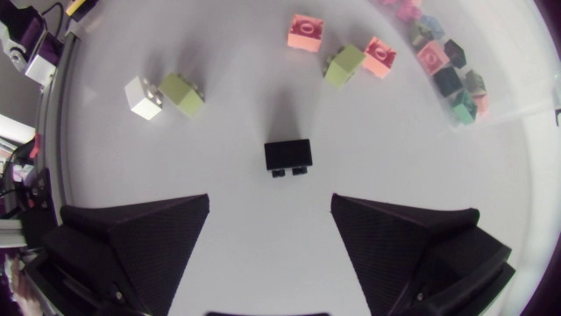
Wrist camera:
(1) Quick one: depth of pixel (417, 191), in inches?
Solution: 6.3in.
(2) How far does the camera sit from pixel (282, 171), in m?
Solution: 0.159m.
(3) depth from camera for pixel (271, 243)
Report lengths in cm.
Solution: 15.4cm.
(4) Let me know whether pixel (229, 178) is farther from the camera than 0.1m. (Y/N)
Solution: Y.
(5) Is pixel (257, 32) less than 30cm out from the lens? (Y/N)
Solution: Y.
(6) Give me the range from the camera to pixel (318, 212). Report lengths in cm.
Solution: 15.8cm.
